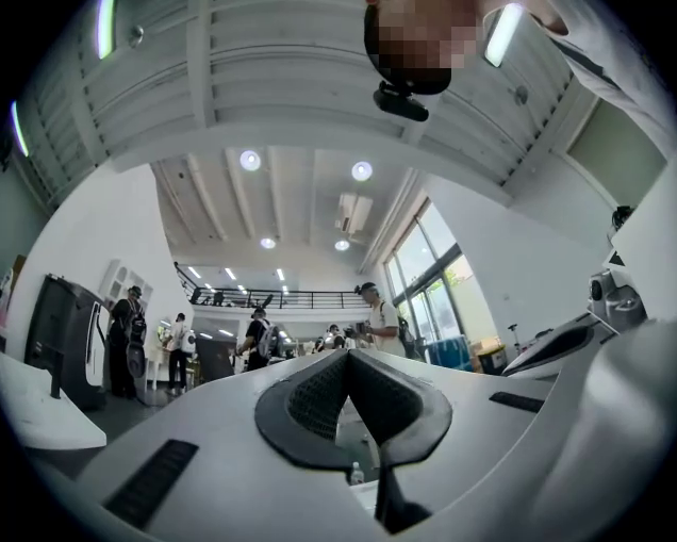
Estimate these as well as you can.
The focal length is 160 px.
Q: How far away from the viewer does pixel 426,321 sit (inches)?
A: Roughly 153.7 in.
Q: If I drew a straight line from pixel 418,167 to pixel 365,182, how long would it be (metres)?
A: Roughly 3.473 m.
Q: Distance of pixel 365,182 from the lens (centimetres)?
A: Roughly 437.1 cm.
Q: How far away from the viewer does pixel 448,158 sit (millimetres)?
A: Roughly 1266 mm.
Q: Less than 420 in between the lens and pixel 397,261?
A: Yep.
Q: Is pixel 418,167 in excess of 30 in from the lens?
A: Yep.
